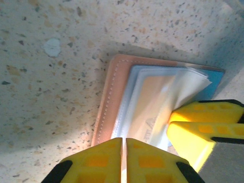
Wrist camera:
measured distance the spot at (239,137) to the tan-orange credit card at pixel (148,103)	66 mm
3D dist the spot at (167,74) to the spot at (131,9)	55 mm
distance from camera to the tan-orange credit card at pixel (148,103)	116 mm
depth of the spot at (143,7)	83 mm
the spot at (118,131) depth	110 mm
the spot at (118,131) → the spot at (132,124) length	12 mm
3D distance between the spot at (143,7) and the spot at (221,51)	120 mm
measured depth of the spot at (239,137)	101 mm
